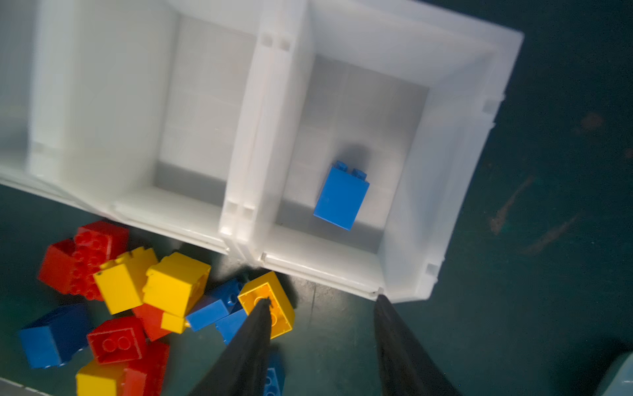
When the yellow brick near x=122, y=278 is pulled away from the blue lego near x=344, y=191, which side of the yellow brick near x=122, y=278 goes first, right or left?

Left

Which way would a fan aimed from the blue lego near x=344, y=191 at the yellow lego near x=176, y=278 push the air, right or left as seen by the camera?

Left

